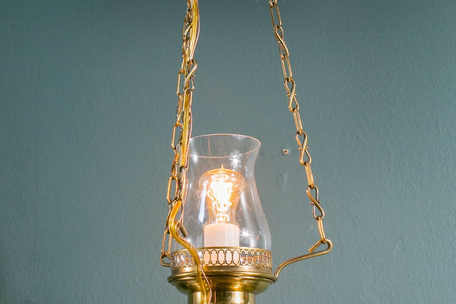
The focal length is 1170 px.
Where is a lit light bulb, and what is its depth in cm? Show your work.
Pixel: (221, 206)
Edges: (220, 246), (222, 166)
Apparent span = sqrt((222 - 220)^2 + (246 - 166)^2) = 80 px
True span ≈ 9.7 cm
Distance from the camera = focal length * true span / apparent span = 1170 * 9.7 / 80 = 141.9 cm
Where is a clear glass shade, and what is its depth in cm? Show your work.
Pixel: (224, 193)
Edges: (217, 134), (230, 247)
Apparent span = sqrt((230 - 217)^2 + (247 - 134)^2) = 114 px
True span ≈ 14.0 cm
Distance from the camera = focal length * true span / apparent span = 1170 * 14.0 / 114 = 143.7 cm
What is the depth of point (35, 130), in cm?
182.2
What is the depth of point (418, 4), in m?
1.871
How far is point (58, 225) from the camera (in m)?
1.776
